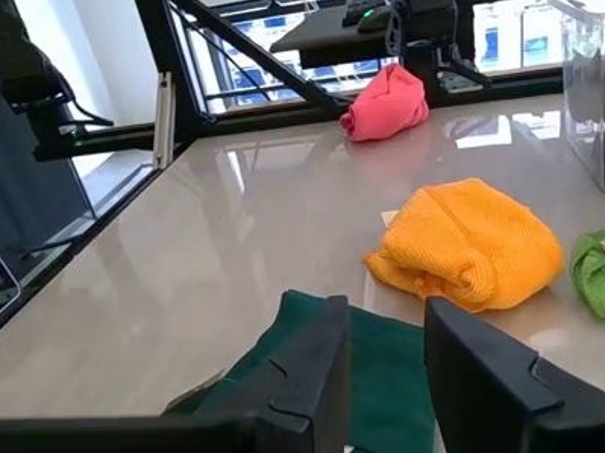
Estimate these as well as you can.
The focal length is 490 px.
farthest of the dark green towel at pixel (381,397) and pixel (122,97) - pixel (122,97)
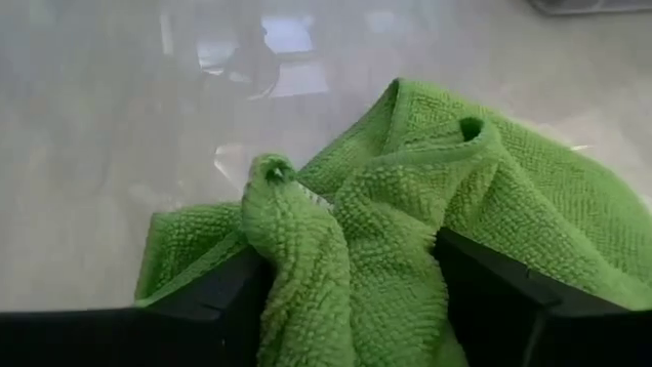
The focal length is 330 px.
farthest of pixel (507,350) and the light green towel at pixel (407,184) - the light green towel at pixel (407,184)
